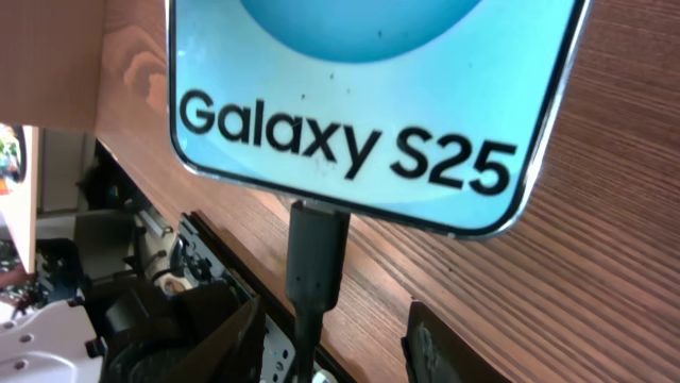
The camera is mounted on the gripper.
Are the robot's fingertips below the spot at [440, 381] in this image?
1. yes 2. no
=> 2. no
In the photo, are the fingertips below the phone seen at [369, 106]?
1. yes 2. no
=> 1. yes
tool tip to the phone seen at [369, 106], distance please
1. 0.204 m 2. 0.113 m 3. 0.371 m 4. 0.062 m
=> 4. 0.062 m
